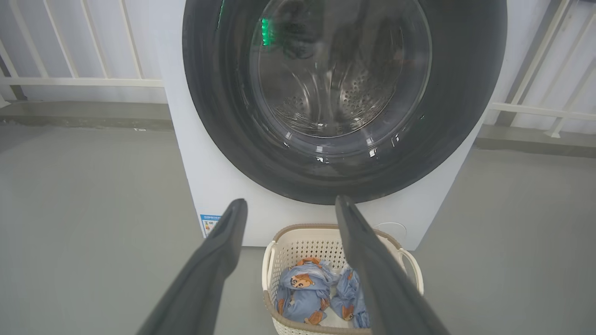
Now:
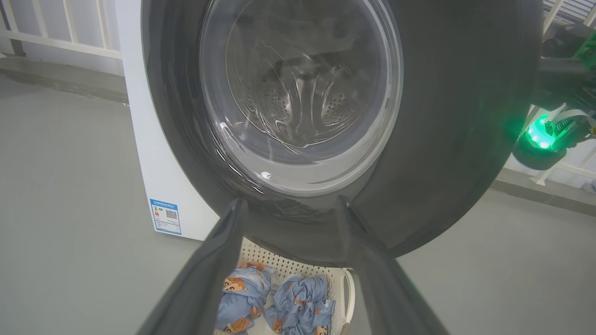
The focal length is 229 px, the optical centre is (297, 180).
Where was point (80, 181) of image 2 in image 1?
[117, 211]
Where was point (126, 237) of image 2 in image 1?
[179, 256]
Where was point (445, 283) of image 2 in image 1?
[489, 247]
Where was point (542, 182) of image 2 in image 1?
[556, 135]
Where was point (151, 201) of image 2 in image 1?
[201, 216]
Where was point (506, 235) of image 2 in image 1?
[533, 191]
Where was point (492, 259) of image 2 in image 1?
[526, 217]
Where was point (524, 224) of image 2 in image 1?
[548, 178]
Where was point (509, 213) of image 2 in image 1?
[530, 170]
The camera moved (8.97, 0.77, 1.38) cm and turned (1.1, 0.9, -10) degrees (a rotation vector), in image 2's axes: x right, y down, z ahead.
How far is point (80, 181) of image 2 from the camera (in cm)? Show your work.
Same point in image 1: (117, 211)
Lens distortion: too large to triangulate
Depth by eye ≈ 71.5 cm
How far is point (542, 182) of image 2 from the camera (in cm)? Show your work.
Same point in image 1: (556, 135)
Lens distortion: too large to triangulate
Depth by eye ≈ 128.6 cm
